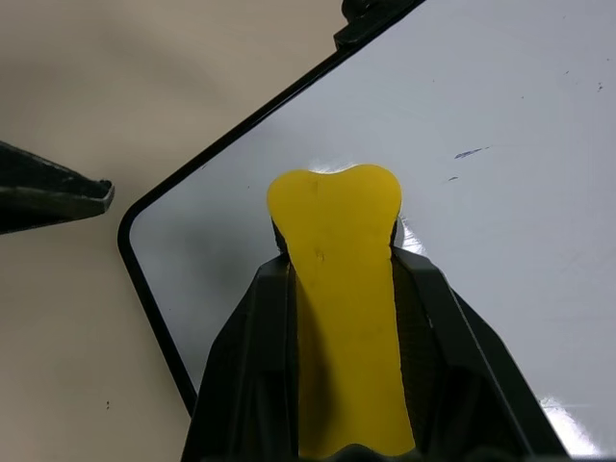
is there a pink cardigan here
No
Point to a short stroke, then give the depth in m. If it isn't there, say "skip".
(471, 152), 0.116 metres
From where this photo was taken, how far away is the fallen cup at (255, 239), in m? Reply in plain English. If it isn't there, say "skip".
skip
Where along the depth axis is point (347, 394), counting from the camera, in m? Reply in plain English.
I'd say 0.085 metres.
